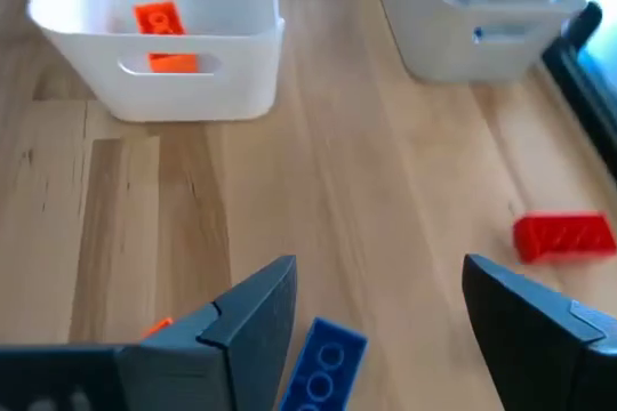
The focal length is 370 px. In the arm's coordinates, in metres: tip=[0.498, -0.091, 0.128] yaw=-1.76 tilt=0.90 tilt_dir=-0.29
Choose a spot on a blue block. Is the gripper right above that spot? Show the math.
Blue block: pixel (318, 365)
Going straight down, the gripper lands at: (342, 340)
Gap right in the image ≈ -0.012 m
Gap up in the image ≈ -0.012 m
Image right, in the arm's axes = (cos(yaw), sin(yaw)) = (cos(-1.76), sin(-1.76)) = (-0.188, -0.982)
Image up, in the arm's axes = (-sin(yaw), cos(yaw)) = (0.982, -0.188)
Move = gap right * image right + gap up * image up = -0.012 * (-0.188, -0.982) + (-0.012) * (0.982, -0.188) = (-0.010, 0.014) m
Target = tip + move = (0.498, -0.091) + (-0.010, 0.014) = (0.488, -0.077) m
Distance to move = sqrt((-0.010)^2 + 0.014^2) = 0.017 m
Lined up (within 0.02 m)? 0.017 < 0.02, so yes
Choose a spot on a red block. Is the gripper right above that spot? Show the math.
Red block: pixel (565, 238)
Going straight down, the gripper lands at: (342, 340)
Gap right in the image ≈ 0.155 m
Gap up in the image ≈ 0.072 m
Image right, in the arm's axes = (cos(yaw), sin(yaw)) = (cos(-1.76), sin(-1.76)) = (-0.188, -0.982)
Image up, in the arm's axes = (-sin(yaw), cos(yaw)) = (0.982, -0.188)
Move = gap right * image right + gap up * image up = 0.155 * (-0.188, -0.982) + 0.072 * (0.982, -0.188) = (0.042, -0.166) m
Target = tip + move = (0.498, -0.091) + (0.042, -0.166) = (0.540, -0.257) m
Distance to move = sqrt(0.042^2 + (-0.166)^2) = 0.171 m
Lined up (within 0.02 m)? 0.171 >= 0.02, so no
